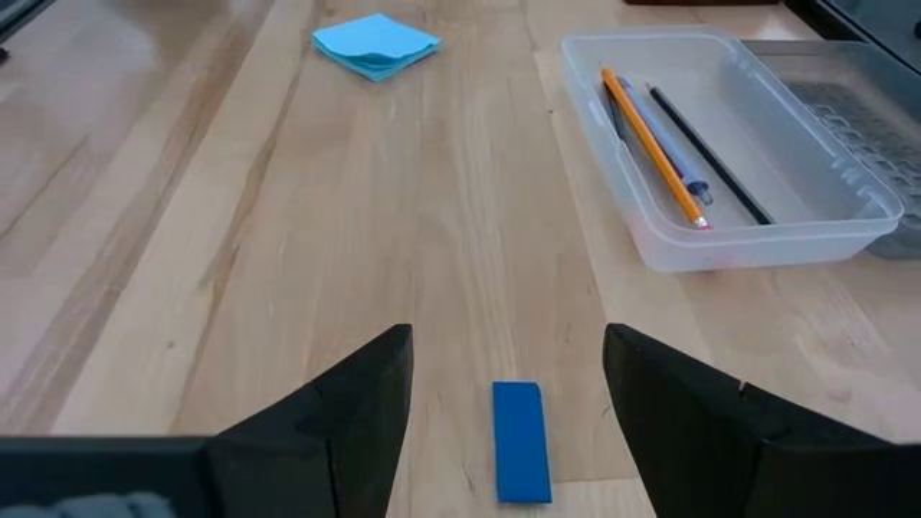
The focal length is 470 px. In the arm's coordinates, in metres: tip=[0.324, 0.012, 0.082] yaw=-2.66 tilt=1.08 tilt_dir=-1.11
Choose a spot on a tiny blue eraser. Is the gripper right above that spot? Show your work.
Tiny blue eraser: pixel (520, 441)
Going straight down, the gripper lands at: (479, 470)
Error right in the image ≈ 0.016 m
Error up in the image ≈ 0.011 m
Image right, in the arm's axes = (cos(yaw), sin(yaw)) = (cos(-2.66), sin(-2.66)) = (-0.886, -0.463)
Image up, in the arm's axes = (-sin(yaw), cos(yaw)) = (0.463, -0.886)
Move = error right × image right + error up × image up = 0.016 × (-0.886, -0.463) + 0.011 × (0.463, -0.886) = (-0.009, -0.017) m
New position = tip + move = (0.324, 0.012) + (-0.009, -0.017) = (0.315, -0.005) m
Distance to move = √((-0.009)² + (-0.017)²) = 0.019 m
Lined up (within 0.02 m)? 0.019 < 0.02, so yes
